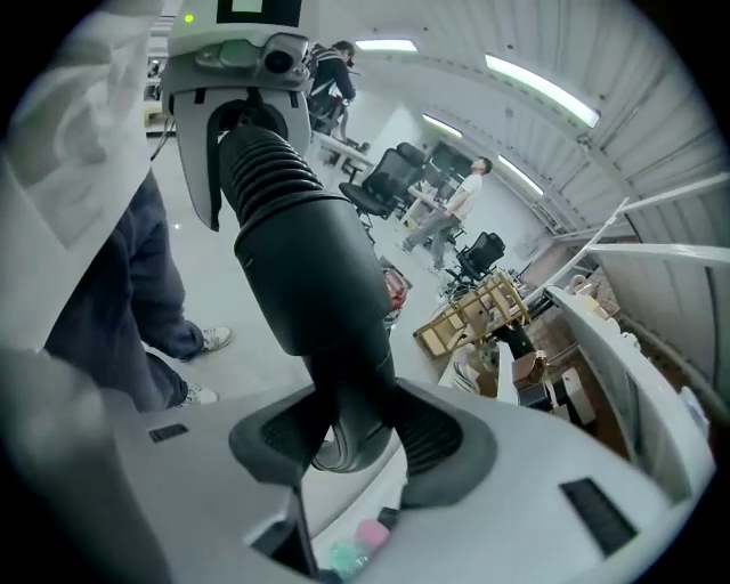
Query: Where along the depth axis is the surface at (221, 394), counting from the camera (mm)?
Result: 519 millimeters.
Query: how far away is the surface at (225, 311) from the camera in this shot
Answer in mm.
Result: 724 millimeters.
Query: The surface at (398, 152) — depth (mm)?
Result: 1580 millimeters.
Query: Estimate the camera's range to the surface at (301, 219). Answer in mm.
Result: 64 millimeters.
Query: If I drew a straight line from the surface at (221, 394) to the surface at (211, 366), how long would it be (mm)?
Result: 124 millimeters.
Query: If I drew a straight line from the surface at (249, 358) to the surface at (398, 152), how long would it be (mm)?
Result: 2283 millimeters.
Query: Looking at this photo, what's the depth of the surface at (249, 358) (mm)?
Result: 670 millimeters.
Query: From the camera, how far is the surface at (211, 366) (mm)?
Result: 554 millimeters.
